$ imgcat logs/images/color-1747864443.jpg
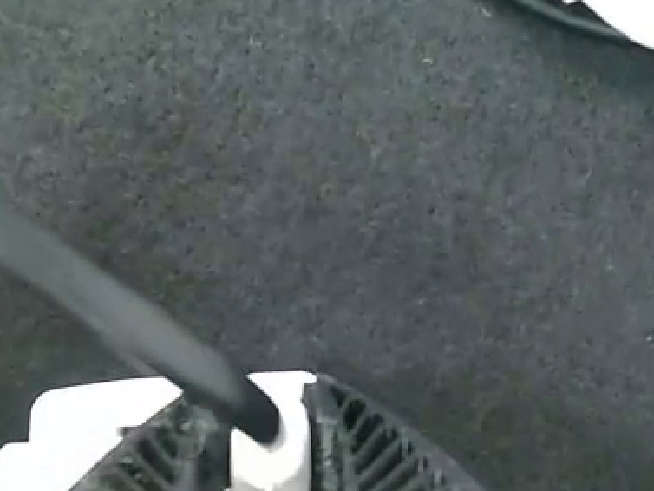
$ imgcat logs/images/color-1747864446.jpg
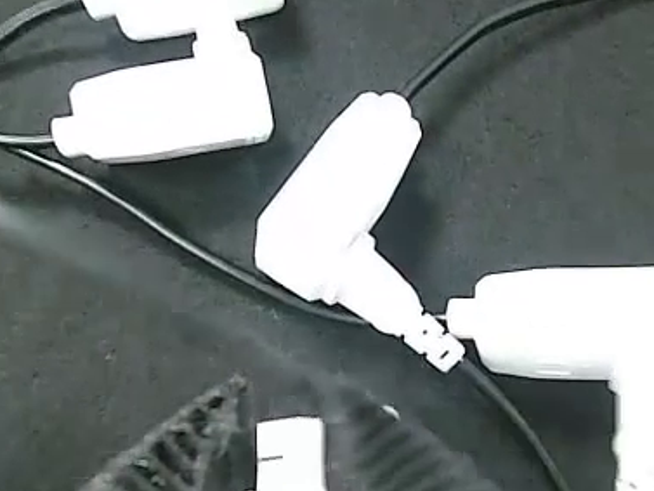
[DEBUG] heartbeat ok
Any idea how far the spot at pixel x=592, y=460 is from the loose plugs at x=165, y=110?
13.8 cm.
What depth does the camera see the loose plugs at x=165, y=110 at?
20.2 cm.
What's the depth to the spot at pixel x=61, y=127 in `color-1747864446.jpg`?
20.9 cm.
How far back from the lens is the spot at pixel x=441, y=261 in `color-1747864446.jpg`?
21.3 cm.
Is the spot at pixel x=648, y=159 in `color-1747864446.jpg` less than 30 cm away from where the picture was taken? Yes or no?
Yes.
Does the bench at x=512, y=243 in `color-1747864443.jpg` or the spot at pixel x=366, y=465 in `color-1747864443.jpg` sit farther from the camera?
The bench at x=512, y=243 in `color-1747864443.jpg`.
